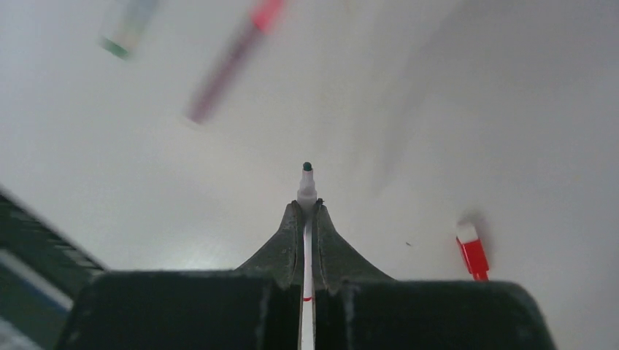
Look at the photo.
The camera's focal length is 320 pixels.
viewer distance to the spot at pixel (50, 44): 8.9 inches
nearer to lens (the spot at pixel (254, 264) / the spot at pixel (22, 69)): the spot at pixel (254, 264)
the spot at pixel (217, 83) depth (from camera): 8.4 inches
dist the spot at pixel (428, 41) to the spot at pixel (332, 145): 3.4 inches
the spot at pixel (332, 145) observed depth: 8.4 inches
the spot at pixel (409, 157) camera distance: 8.1 inches
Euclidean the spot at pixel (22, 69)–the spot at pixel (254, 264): 10.9 inches
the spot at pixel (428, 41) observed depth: 7.4 inches
